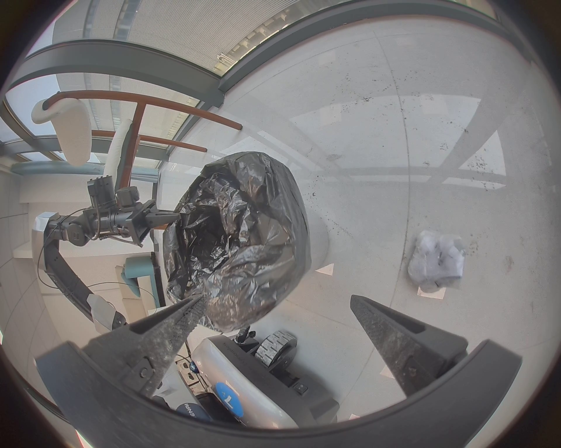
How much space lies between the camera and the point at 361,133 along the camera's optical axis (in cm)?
28.1

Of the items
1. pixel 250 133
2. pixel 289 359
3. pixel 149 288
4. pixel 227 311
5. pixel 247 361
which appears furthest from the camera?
pixel 149 288

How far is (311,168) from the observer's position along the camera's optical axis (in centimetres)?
36.8

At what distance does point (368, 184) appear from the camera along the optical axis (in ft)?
0.929

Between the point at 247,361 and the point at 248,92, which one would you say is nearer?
the point at 247,361

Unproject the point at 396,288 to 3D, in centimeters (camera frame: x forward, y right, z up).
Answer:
(24.8, 23.5, -12.7)

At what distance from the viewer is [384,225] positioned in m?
0.267

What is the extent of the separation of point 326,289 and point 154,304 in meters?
3.360

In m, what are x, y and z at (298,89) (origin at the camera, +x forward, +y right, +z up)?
(0.377, 0.057, 0.434)

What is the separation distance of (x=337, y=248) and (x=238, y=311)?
26.8cm

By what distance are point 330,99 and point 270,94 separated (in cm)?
26.3

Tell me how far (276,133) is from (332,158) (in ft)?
0.721

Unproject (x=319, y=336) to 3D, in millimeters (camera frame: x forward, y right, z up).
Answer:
(356, 109, -307)

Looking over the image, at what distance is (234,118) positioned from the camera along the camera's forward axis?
594mm

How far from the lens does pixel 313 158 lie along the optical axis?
361 mm

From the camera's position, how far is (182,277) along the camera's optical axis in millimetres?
234

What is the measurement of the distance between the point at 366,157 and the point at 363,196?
0.085m

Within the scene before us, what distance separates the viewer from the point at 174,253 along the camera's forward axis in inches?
9.25

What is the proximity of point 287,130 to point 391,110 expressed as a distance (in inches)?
11.33

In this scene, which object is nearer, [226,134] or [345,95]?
[345,95]

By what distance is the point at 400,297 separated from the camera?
24.1 cm

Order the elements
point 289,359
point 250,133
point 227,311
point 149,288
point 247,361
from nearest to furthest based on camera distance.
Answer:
point 227,311, point 247,361, point 289,359, point 250,133, point 149,288
